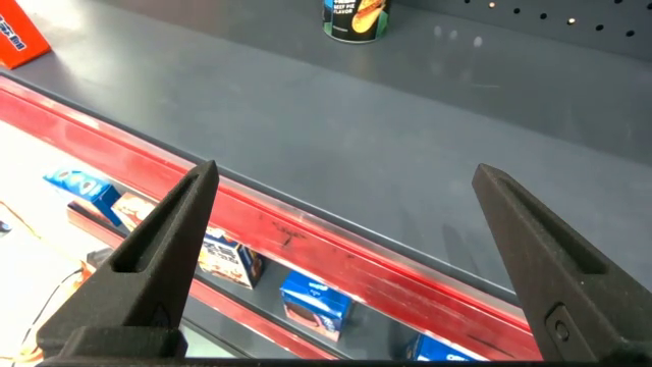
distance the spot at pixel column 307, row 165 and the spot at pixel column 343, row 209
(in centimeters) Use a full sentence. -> The distance from the spot at pixel column 307, row 165 to the spot at pixel column 343, row 209 is 3.5 cm.
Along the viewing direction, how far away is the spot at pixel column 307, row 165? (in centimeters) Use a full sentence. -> Relative to the camera, the spot at pixel column 307, row 165 sits at a depth of 19.1 cm.
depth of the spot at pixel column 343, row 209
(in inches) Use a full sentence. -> The z-distance from the camera to the spot at pixel column 343, row 209 is 6.9 in.
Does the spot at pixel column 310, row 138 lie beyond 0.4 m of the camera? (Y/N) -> N
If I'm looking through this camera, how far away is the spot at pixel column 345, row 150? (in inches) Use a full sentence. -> The spot at pixel column 345, row 150 is at a depth of 7.8 in.
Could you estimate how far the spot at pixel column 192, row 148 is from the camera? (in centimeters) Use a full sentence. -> In this image, the depth of the spot at pixel column 192, row 148 is roughly 20.0 cm.
